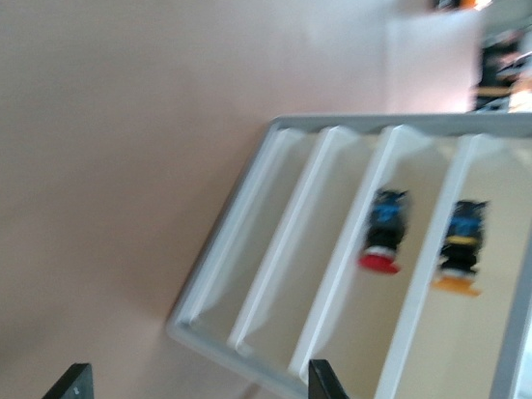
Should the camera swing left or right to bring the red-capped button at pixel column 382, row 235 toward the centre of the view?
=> right
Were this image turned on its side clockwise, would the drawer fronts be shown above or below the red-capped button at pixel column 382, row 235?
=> above
